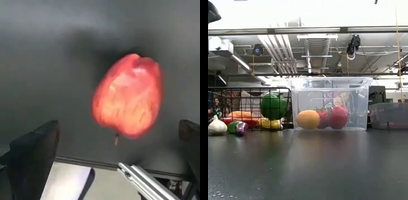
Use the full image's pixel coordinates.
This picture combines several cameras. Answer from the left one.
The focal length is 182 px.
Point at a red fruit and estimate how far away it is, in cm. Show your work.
Location: (128, 95)
Edges: (115, 128), (147, 57)
Size in the image = √((147 − 115)² + (128 − 57)²) = 78 px
True size ≈ 6.6 cm
Depth = focal length × true size / size in the image = 182 × 6.6 / 78 = 15.4 cm
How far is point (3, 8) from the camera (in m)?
0.19
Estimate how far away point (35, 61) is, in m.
0.21
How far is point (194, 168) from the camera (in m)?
0.09
